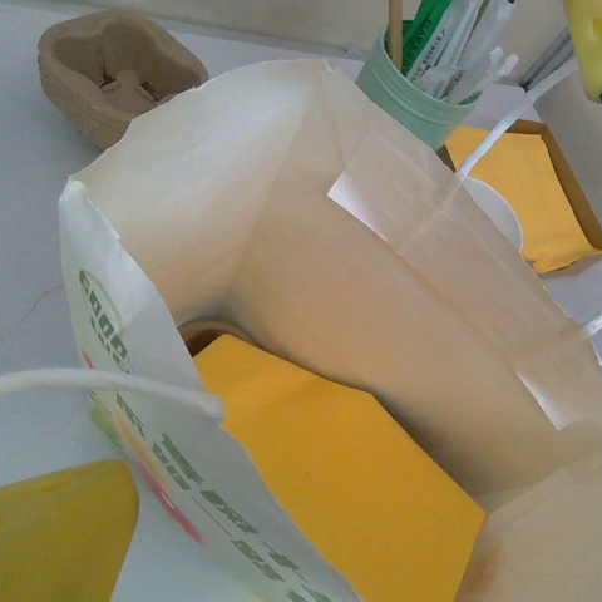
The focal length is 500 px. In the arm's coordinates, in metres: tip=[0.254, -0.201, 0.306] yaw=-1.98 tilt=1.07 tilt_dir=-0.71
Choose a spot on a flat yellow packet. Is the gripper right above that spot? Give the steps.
Flat yellow packet: at (336, 465)
Where the gripper would land: (171, 563)
Gap right in the image ≈ 0.067 m
Gap up in the image ≈ 0.045 m
Image right, in the arm's axes = (cos(yaw), sin(yaw)) = (cos(-1.98), sin(-1.98)) = (-0.398, -0.917)
Image up, in the arm's axes = (-sin(yaw), cos(yaw)) = (0.917, -0.398)
Move = gap right · image right + gap up · image up = 0.067 · (-0.398, -0.917) + 0.045 · (0.917, -0.398) = (0.015, -0.079) m
Target = tip + move = (0.254, -0.201) + (0.015, -0.079) = (0.269, -0.280) m
Distance to move = √(0.015² + (-0.079)²) = 0.080 m
Lined up (within 0.02 m)? 0.080 ≥ 0.02, so no
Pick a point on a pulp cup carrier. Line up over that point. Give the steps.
Pulp cup carrier: at (116, 75)
Where the gripper would land: (171, 563)
Gap right in the image ≈ -0.121 m
Gap up in the image ≈ 0.356 m
Image right, in the arm's axes = (cos(yaw), sin(yaw)) = (cos(-1.98), sin(-1.98)) = (-0.398, -0.917)
Image up, in the arm's axes = (-sin(yaw), cos(yaw)) = (0.917, -0.398)
Move = gap right · image right + gap up · image up = -0.121 · (-0.398, -0.917) + 0.356 · (0.917, -0.398) = (0.375, -0.031) m
Target = tip + move = (0.254, -0.201) + (0.375, -0.031) = (0.629, -0.232) m
Distance to move = √(0.375² + (-0.031)²) = 0.376 m
Already lined up (within 0.02 m)? 0.376 ≥ 0.02, so no
